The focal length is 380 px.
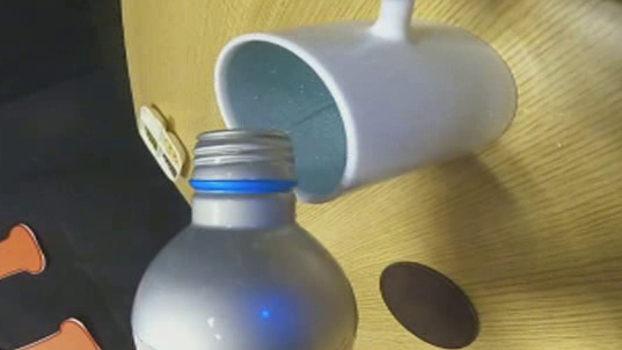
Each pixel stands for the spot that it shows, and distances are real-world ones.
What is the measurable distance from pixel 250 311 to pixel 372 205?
0.142 metres

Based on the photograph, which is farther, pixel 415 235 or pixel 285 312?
pixel 415 235

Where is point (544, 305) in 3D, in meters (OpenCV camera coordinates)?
(0.107, 0.055, 0.135)

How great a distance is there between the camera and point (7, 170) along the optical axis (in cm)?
53.8

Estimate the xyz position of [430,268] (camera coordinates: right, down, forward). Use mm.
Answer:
(66, 54, 194)

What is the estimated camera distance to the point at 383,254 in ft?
0.733

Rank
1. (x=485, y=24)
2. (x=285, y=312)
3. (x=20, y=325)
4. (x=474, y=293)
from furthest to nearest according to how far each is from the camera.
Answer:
(x=20, y=325), (x=474, y=293), (x=485, y=24), (x=285, y=312)

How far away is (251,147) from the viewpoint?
0.091 metres

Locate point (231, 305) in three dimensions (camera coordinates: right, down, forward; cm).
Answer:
(-1.7, 3.3, 7.8)

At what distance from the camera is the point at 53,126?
596 millimetres

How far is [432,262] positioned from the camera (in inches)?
7.55

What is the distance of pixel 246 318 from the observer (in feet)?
0.253

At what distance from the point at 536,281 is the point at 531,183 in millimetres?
49

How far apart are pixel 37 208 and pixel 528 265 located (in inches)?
27.87

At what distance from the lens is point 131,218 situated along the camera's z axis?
2.040 feet

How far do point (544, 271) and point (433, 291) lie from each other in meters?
0.079

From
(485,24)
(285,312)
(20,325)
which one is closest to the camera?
(285,312)

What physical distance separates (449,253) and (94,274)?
0.610 metres

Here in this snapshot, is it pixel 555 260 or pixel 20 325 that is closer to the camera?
pixel 555 260

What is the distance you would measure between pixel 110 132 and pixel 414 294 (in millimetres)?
634

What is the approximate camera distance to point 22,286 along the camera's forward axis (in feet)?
1.629

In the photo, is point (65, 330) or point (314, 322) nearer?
point (314, 322)

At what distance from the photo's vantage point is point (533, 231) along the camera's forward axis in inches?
5.23
